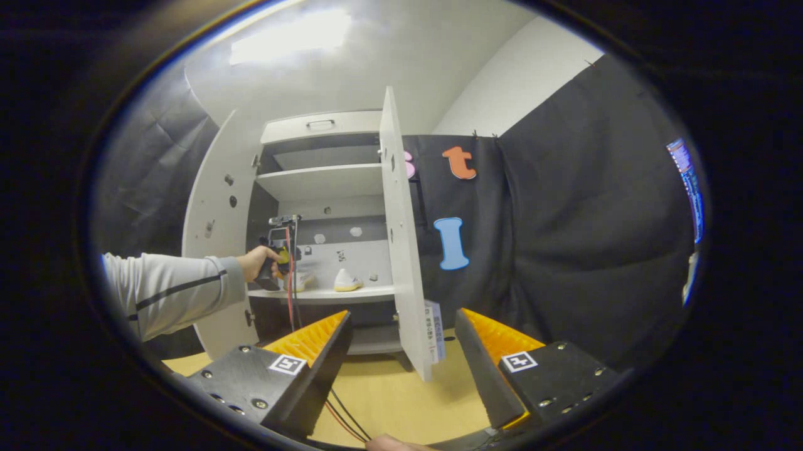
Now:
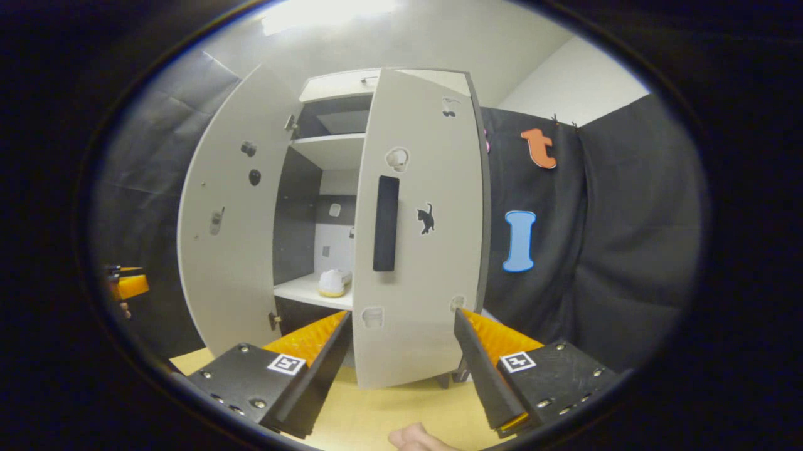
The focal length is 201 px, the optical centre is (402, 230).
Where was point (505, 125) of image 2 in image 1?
[428, 149]
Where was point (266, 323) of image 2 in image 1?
[244, 321]
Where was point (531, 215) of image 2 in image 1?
[457, 220]
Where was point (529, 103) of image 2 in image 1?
[454, 126]
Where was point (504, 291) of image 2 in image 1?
[448, 287]
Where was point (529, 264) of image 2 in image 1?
[465, 261]
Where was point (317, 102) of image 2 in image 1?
[273, 144]
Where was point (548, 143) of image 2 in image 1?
[467, 156]
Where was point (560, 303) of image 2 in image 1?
[510, 292]
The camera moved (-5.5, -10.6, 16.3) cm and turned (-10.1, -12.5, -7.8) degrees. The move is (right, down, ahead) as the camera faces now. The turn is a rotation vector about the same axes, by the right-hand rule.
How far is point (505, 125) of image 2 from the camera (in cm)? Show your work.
In image 1: (428, 149)
Lens distortion: too large to triangulate
Estimated depth ≈ 84.0 cm
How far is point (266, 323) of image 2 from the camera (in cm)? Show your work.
In image 1: (244, 321)
Lens distortion: too large to triangulate
Estimated depth ≈ 36.0 cm
